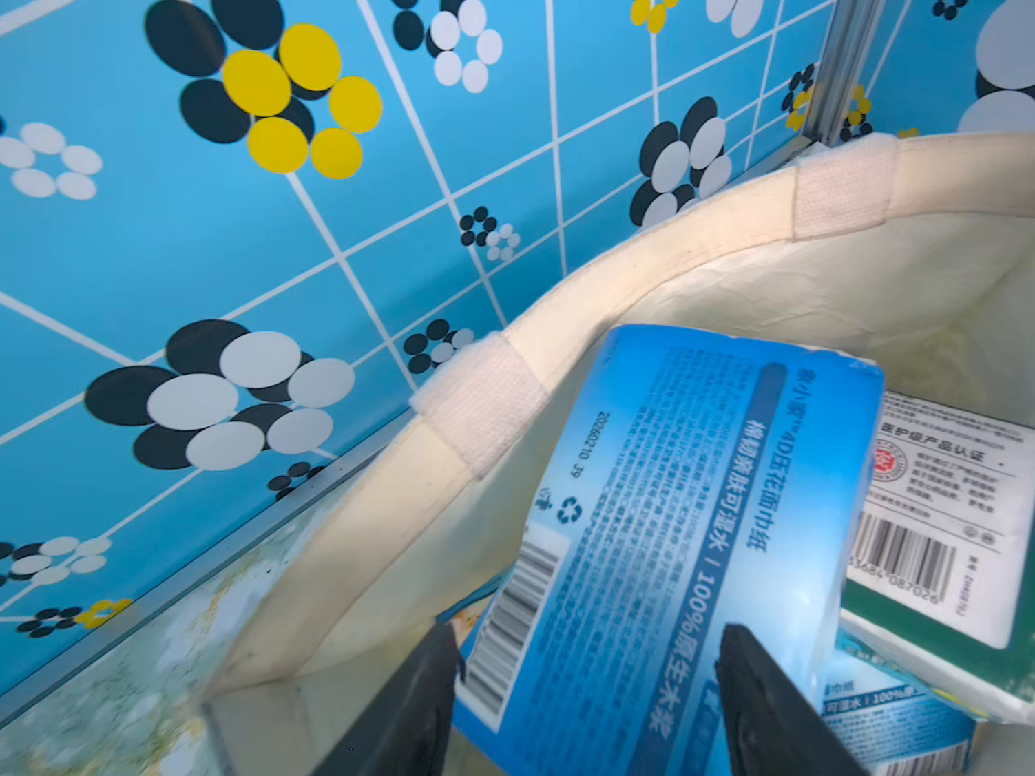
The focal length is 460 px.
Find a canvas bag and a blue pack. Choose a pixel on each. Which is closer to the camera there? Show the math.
Canvas bag: pixel (1007, 265), depth ≈ 19.1 cm
Blue pack: pixel (700, 497), depth ≈ 13.2 cm
Depths: 13.2 < 19.1
Answer: blue pack
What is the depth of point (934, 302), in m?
0.210
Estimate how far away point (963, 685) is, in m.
0.144
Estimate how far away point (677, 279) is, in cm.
18.3
